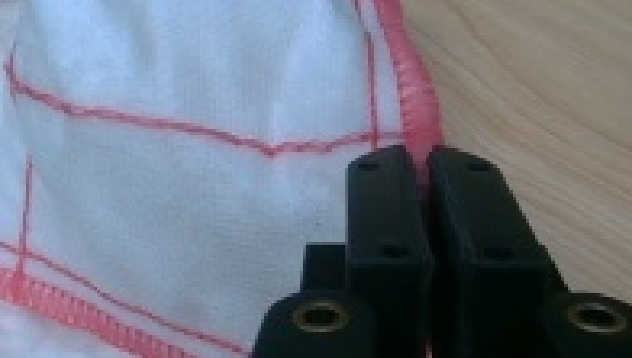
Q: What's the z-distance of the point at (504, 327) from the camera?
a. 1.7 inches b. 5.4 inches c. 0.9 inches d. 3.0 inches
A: d
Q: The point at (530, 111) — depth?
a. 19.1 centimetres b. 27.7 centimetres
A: a
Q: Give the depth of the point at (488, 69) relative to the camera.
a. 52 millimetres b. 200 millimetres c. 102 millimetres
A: b
